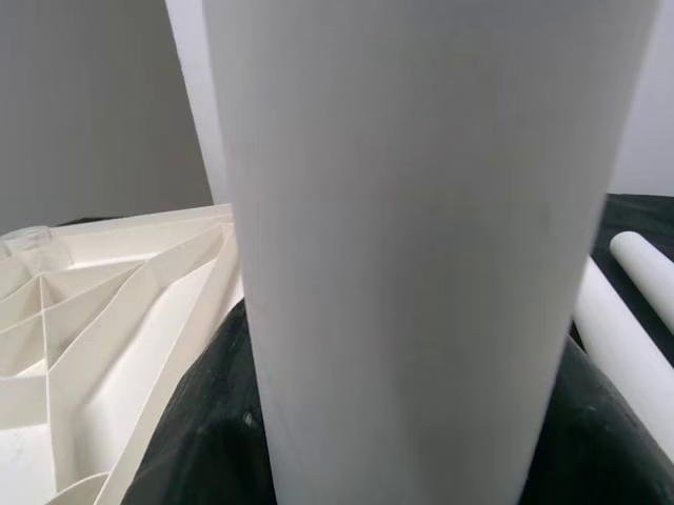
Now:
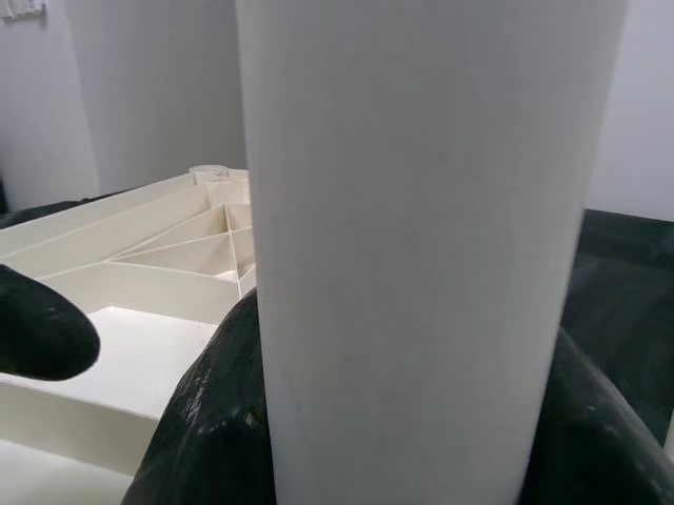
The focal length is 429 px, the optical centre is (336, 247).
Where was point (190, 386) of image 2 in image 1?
on the gripper
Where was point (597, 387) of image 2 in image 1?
on the gripper
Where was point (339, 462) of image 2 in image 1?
out of view
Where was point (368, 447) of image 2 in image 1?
out of view
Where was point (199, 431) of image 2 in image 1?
on the gripper
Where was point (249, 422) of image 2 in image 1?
on the gripper
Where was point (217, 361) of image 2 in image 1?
on the gripper
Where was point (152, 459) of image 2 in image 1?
on the gripper
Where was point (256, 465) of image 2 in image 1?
on the gripper
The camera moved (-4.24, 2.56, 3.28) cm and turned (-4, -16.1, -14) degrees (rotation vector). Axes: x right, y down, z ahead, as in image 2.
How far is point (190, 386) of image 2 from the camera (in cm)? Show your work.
In image 1: it moves with the camera, so can't triangulate
Depth ~ 6.0 cm
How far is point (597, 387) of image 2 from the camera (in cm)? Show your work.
In image 1: it moves with the camera, so can't triangulate
Depth ~ 5.7 cm
